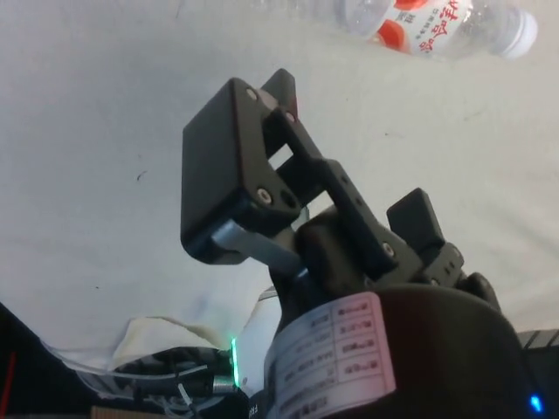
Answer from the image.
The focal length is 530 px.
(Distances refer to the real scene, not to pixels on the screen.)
the point at 88,291 distance from the point at 369,16: 0.480 metres
closer to camera (the point at 88,291 vs the point at 43,97): The point at 43,97
the point at 521,81 observed depth: 0.444 metres
measured depth of the point at 171,127: 0.446 metres
d(the point at 521,81, the point at 61,383): 0.944 metres
